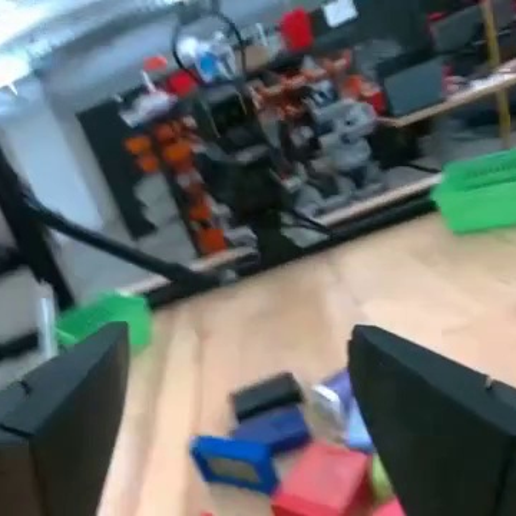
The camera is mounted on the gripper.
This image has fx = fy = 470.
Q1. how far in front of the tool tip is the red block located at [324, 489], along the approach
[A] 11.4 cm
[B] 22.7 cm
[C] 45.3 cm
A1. [A]

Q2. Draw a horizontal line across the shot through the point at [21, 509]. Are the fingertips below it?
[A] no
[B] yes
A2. [A]

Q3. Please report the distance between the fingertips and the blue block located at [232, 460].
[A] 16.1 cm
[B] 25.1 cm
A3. [B]

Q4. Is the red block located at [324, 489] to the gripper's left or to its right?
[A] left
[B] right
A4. [B]

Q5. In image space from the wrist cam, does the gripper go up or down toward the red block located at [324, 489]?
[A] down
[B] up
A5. [A]

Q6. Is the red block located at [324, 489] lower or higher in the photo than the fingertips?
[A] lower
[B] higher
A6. [A]

